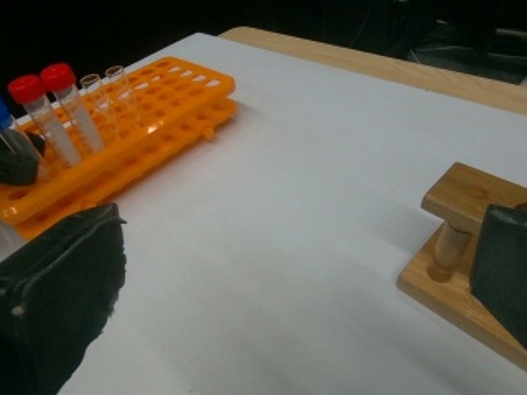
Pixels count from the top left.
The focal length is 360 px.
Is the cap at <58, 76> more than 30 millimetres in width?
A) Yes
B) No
B)

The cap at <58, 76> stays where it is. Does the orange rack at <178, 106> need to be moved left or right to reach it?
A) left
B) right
A)

